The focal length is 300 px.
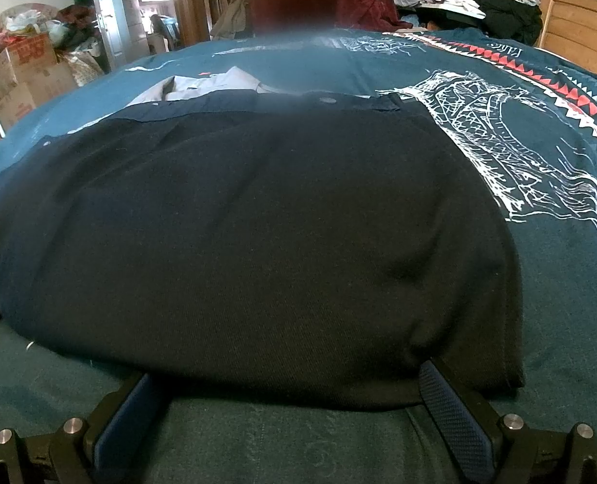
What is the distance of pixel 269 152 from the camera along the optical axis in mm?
173

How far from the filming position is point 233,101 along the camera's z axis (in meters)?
0.27

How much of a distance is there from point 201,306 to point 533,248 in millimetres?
186

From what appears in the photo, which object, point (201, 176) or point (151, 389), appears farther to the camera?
point (201, 176)

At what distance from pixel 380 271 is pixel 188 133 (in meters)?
0.19

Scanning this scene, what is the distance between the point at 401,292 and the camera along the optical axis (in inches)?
4.38

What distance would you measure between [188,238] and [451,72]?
449mm

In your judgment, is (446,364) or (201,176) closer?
(446,364)

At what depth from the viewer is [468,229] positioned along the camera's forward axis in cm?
12.9

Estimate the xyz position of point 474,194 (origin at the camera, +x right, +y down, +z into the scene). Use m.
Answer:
(0.099, -0.029, 0.147)

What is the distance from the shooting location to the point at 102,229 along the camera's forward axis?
0.420 ft

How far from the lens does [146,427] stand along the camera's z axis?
80 millimetres

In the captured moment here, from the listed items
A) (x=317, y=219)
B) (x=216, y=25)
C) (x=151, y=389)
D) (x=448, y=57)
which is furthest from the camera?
(x=216, y=25)

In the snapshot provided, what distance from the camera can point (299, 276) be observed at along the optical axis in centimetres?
11.3

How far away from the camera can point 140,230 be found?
0.13 metres

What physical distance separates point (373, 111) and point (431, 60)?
0.36 m

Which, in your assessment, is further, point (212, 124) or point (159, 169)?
point (212, 124)

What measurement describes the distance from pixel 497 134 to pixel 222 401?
32.5 cm

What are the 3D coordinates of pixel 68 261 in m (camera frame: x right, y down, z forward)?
(-0.113, 0.006, 0.116)

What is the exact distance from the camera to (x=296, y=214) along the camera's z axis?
13.6cm

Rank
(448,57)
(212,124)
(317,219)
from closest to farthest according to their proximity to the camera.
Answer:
(317,219) → (212,124) → (448,57)

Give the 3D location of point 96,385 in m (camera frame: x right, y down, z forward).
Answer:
(-0.086, 0.058, 0.094)

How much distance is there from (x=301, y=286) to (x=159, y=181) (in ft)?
0.33
